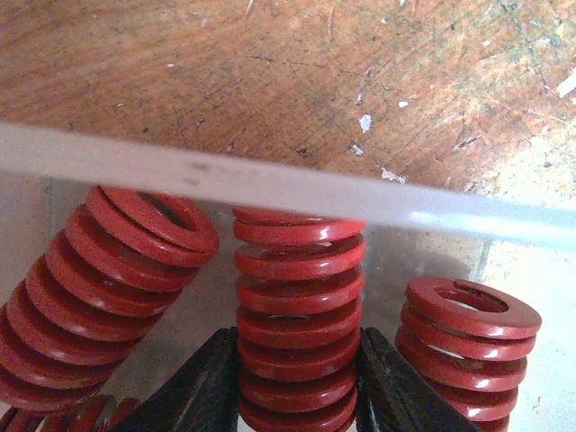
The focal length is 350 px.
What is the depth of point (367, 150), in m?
0.095
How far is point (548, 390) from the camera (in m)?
0.113
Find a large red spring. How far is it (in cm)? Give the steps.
Pixel: (130, 247)
Edges: (42, 256), (140, 338)
Apparent span = √((140 - 42)² + (338 - 256)²) = 128 px
Actual span ≈ 2.5 cm
Depth = focal length × actual span / apparent span = 350 × 2.5 / 128 = 6.8 cm
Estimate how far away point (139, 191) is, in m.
0.071
